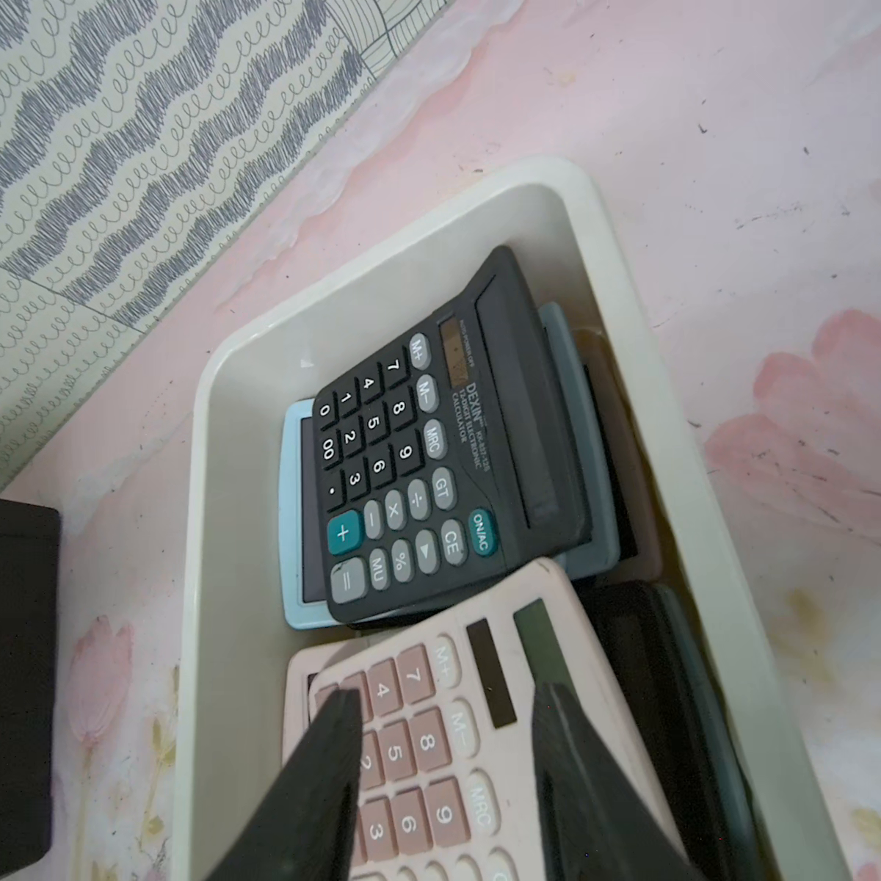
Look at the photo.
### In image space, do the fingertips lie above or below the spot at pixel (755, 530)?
The fingertips appear below the spot at pixel (755, 530) in the image.

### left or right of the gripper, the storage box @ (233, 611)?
I'm going with left.

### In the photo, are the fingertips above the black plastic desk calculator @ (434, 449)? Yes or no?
No.

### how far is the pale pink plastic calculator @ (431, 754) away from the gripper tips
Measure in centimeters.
About 11.0 cm.

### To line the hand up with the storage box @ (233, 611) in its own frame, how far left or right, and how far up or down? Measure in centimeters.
Go 9.8 cm to the left and 8.4 cm down.

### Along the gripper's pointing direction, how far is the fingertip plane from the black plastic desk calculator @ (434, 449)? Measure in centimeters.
That'd be 12.6 cm.

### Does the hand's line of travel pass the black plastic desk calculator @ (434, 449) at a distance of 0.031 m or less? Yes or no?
yes

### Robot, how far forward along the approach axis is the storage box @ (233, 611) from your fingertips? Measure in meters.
About 0.107 m.

